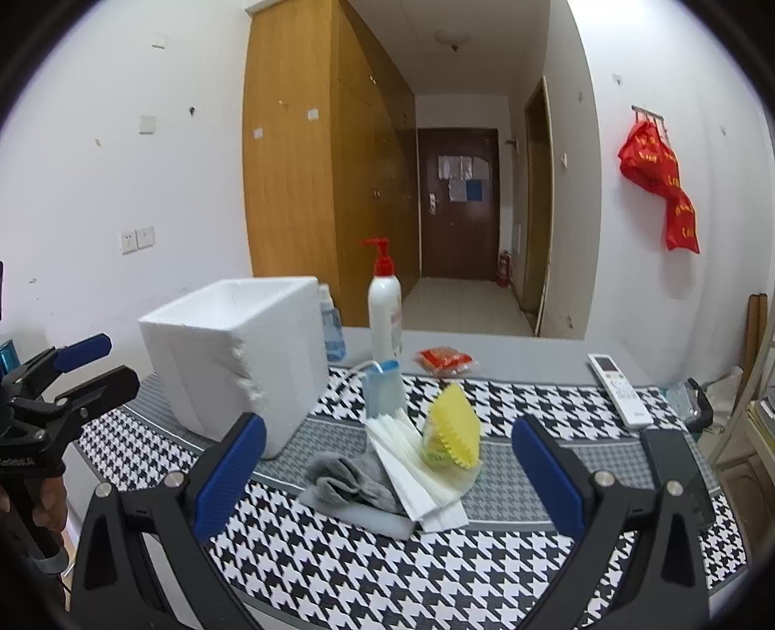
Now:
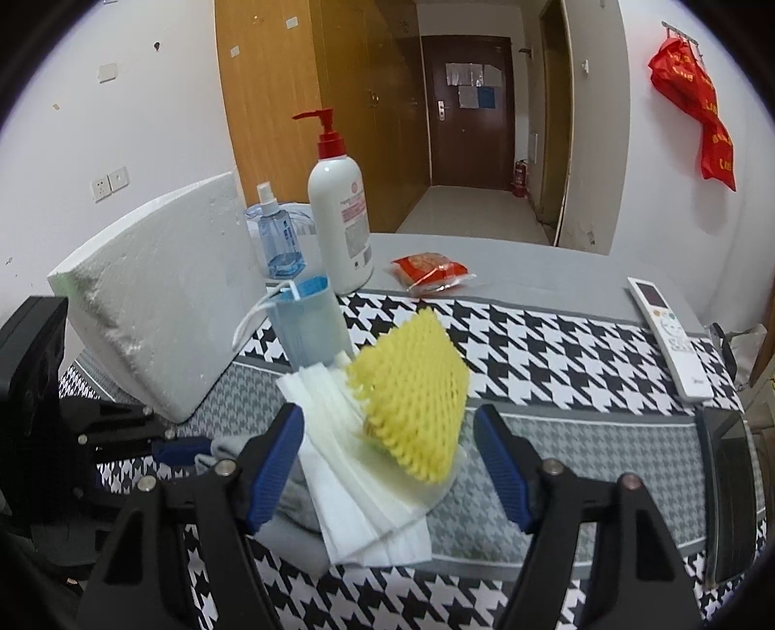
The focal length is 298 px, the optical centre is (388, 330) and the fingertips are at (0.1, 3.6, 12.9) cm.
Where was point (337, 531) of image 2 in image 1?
[416, 503]
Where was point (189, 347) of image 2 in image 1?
[286, 402]
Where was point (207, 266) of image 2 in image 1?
[301, 346]
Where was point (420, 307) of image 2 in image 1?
[442, 384]
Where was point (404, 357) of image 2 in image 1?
[452, 405]
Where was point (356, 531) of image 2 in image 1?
[427, 504]
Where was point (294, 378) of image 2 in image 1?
[376, 421]
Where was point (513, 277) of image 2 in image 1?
[504, 362]
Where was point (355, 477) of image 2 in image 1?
[421, 477]
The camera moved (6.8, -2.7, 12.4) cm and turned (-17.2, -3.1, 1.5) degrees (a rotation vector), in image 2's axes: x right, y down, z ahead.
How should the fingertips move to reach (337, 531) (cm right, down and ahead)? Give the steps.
Match in image 1: (416, 503)
Lens distortion: noticeable, but triangulation still works here
Corrected for the turn = (416, 503) rotated by (17.2, 3.1, -1.5) degrees = (431, 398)
Shift in y = 398 - 531 = -133 px
Pixels from centre = 398 - 330 = 68 px
Depth = (focal length * move down - pixels from centre * move ahead) / shift = (298 * (-2.7) - 68 * 12.4) / (-133) = (-804.6 - 843.2) / (-133) = -1647.8 / (-133) = 12.4 cm
Right of the camera ≈ -2.6 cm
Down from the camera ≈ 10.2 cm
Offset = (right, down, depth) - fingertips = (-2.6, 10.2, 12.4) - (0.1, 3.6, 12.9) = (-2.7, 6.6, -0.5) cm
Would closing now pinch that exact spot? no
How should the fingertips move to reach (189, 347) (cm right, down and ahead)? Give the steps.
Match in image 1: (286, 402)
Lens distortion: too large to triangulate
Depth ≈ 20.4 cm
Right of the camera ≈ -16.3 cm
Down from the camera ≈ 1.4 cm
Offset = (right, down, depth) - fingertips = (-16.3, 1.4, 20.4) - (0.1, 3.6, 12.9) = (-16.4, -2.2, 7.5) cm
Would closing now pinch that exact spot? no
